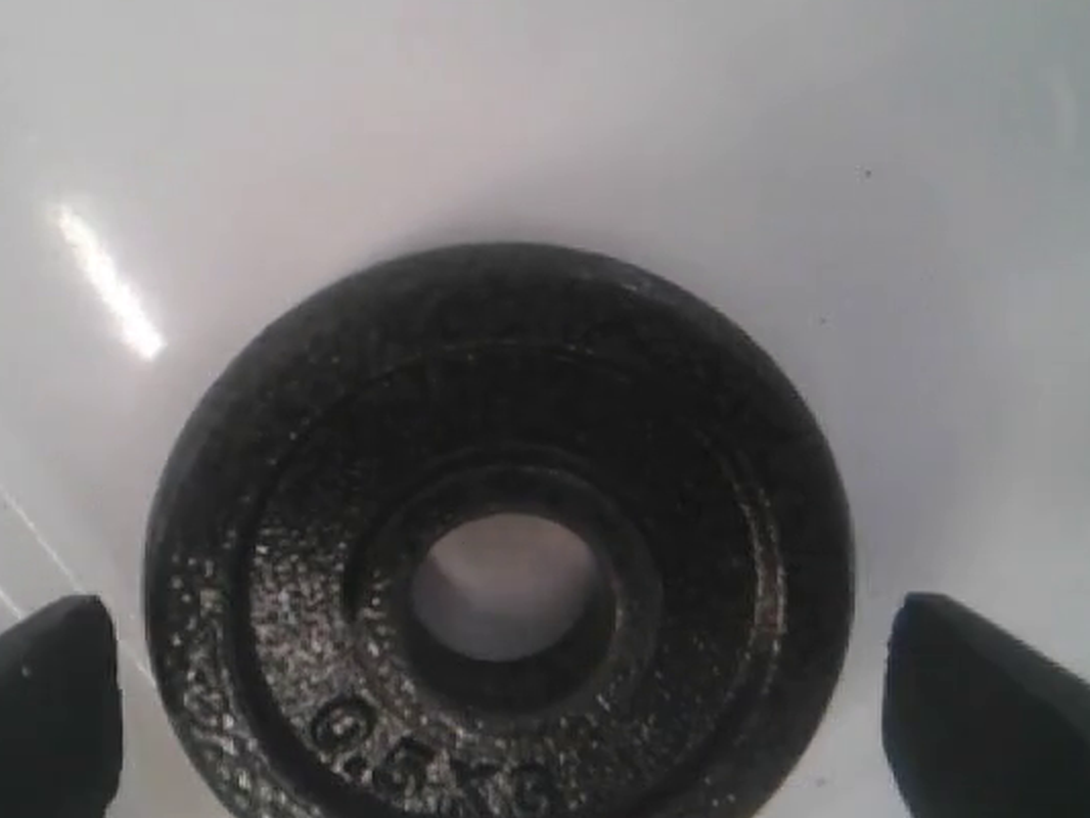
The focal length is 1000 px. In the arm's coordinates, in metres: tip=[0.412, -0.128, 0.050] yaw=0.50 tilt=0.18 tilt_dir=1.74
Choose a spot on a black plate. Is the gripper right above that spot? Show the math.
Black plate: pixel (500, 577)
Where the gripper would land: (493, 589)
Gap right in the image: about 0.001 m
Gap up in the image: about 0.002 m
Image right, in the arm's axes = (cos(yaw), sin(yaw)) = (cos(0.50), sin(0.50)) = (0.878, 0.479)
Image up, in the arm's axes = (-sin(yaw), cos(yaw)) = (-0.479, 0.878)
Move = gap right * image right + gap up * image up = 0.001 * (0.878, 0.479) + 0.002 * (-0.479, 0.878) = (0.000, 0.002) m
Target = tip + move = (0.412, -0.128) + (0.000, 0.002) = (0.412, -0.126) m
Distance to move = sqrt(0.000^2 + 0.002^2) = 0.002 m
Lined up (within 0.02 m)? 0.002 < 0.02, so yes
